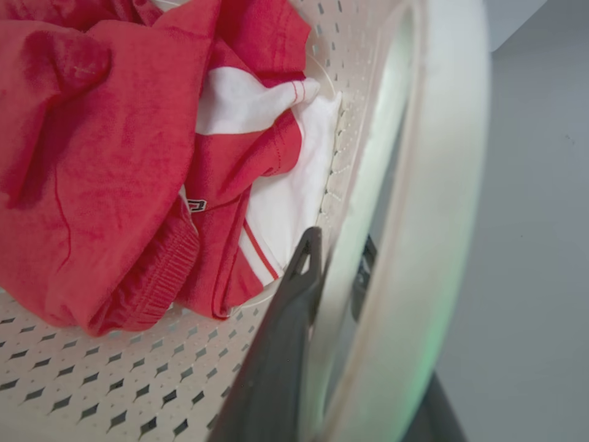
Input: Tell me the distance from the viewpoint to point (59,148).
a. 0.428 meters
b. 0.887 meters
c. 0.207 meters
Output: c. 0.207 meters
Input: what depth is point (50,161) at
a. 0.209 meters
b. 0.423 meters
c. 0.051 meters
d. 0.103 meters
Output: a. 0.209 meters
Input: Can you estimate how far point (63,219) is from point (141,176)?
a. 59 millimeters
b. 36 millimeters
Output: a. 59 millimeters
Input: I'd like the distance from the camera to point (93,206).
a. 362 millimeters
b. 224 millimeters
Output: b. 224 millimeters
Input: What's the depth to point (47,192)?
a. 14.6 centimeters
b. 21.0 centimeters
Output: b. 21.0 centimeters
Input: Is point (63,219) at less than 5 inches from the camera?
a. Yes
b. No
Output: b. No
